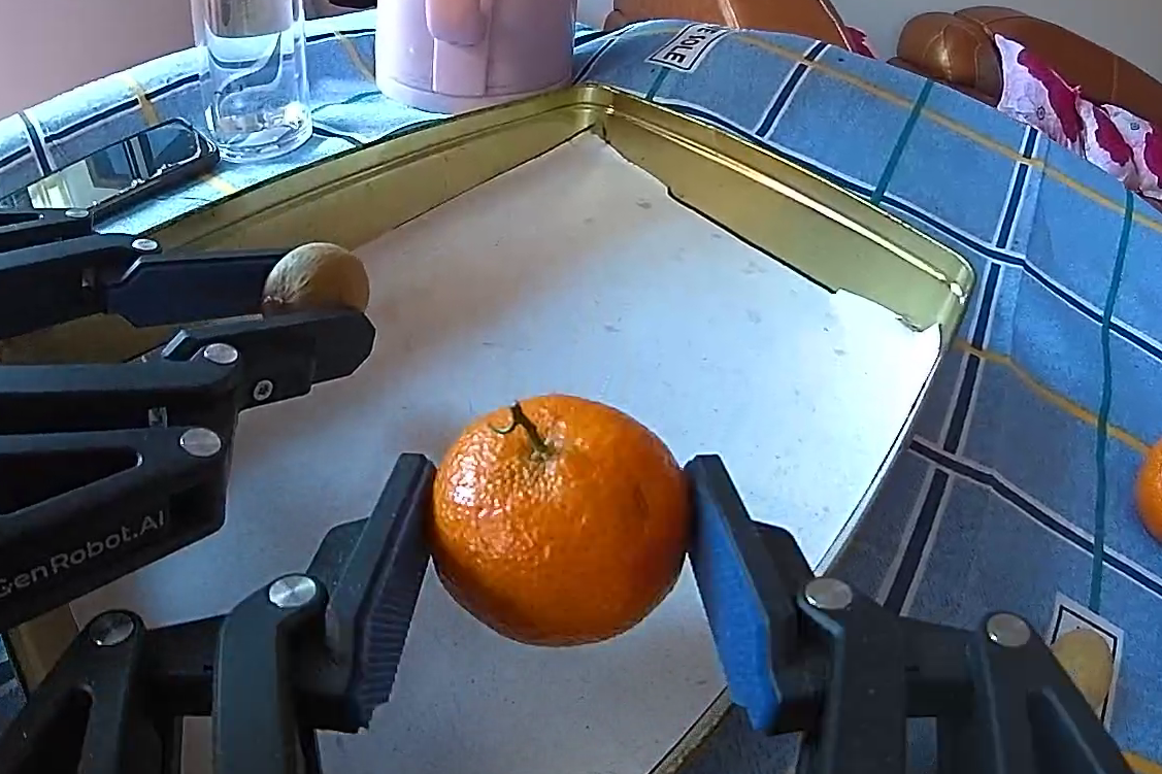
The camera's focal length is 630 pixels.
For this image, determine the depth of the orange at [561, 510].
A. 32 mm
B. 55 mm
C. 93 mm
C.
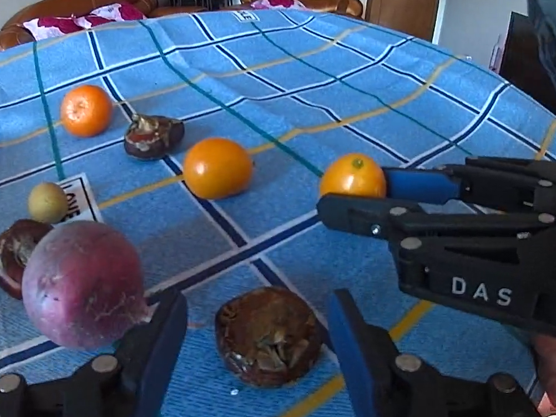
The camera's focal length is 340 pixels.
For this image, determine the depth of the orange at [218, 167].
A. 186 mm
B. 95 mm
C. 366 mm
A.
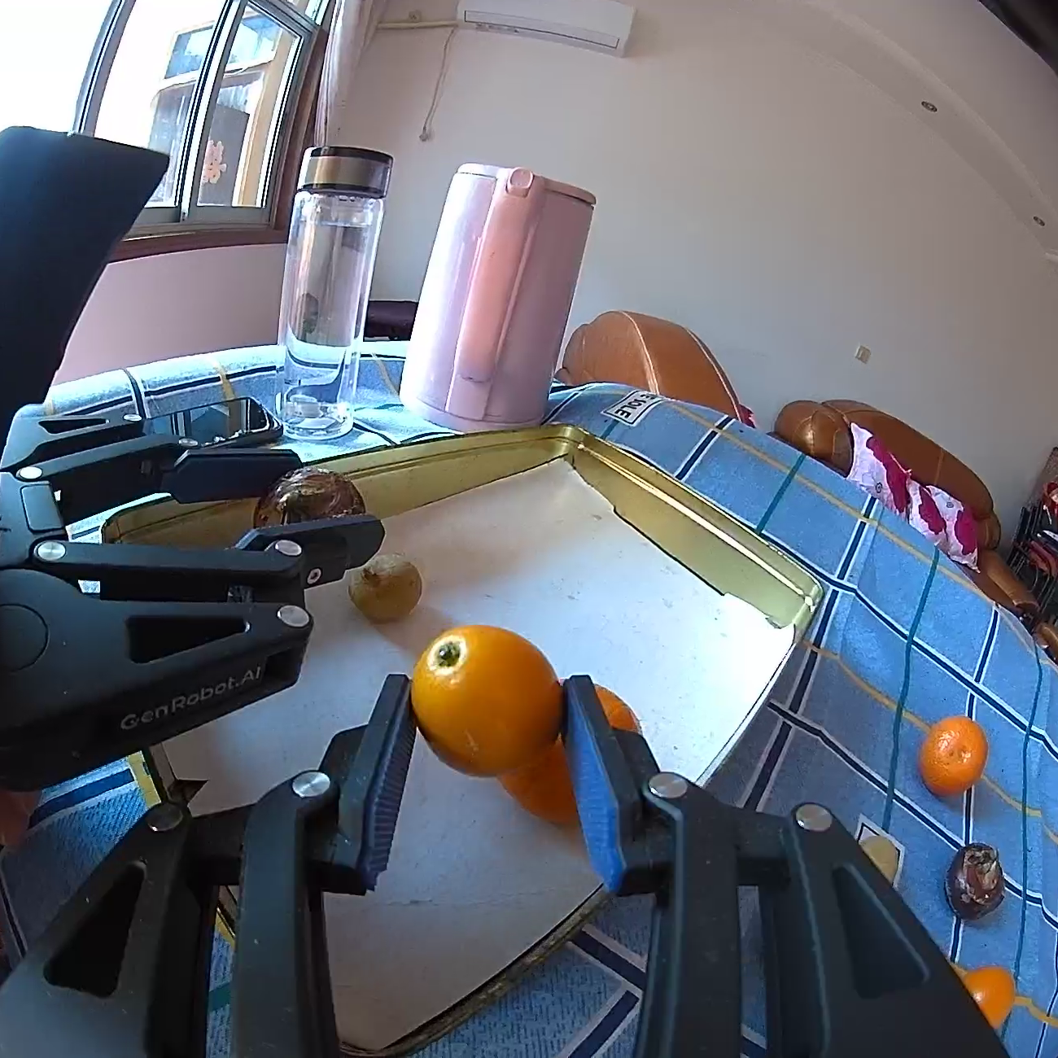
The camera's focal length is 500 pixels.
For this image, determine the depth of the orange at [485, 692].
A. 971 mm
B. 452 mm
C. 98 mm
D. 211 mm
C.
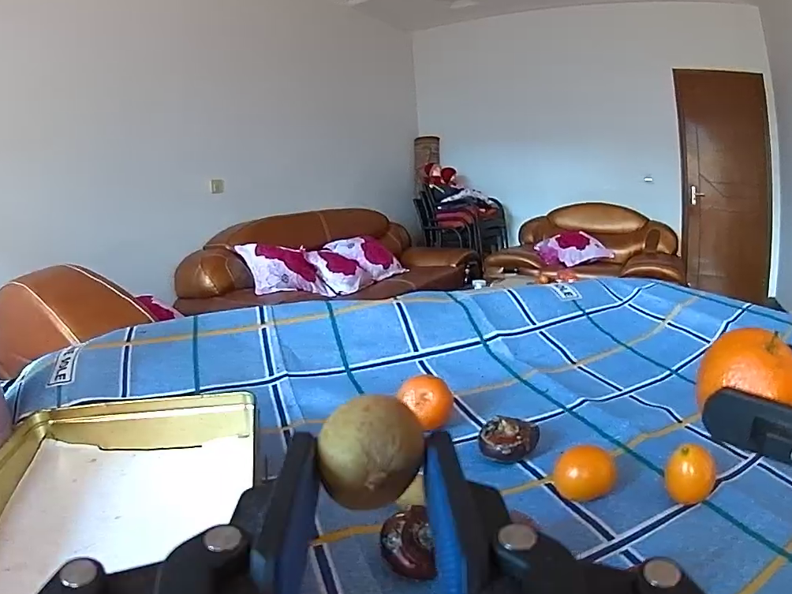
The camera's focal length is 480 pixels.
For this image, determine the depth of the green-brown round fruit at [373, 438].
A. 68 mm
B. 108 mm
B.
